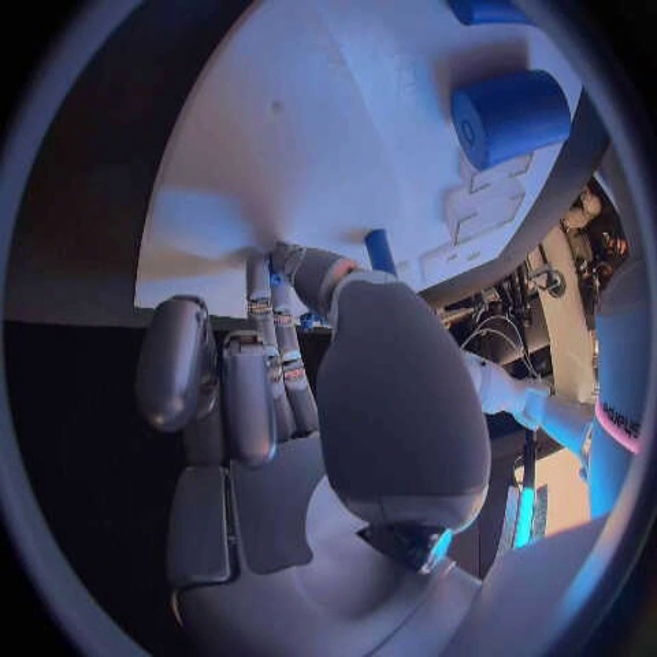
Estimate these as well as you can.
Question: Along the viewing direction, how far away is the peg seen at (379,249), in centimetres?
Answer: 12.3

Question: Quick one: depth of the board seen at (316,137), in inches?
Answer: 2.7

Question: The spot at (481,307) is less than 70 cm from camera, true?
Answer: No

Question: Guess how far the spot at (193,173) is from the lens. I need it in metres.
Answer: 0.062

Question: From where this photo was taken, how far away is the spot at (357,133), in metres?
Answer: 0.068

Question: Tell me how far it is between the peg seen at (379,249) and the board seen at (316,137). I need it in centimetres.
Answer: 7.5

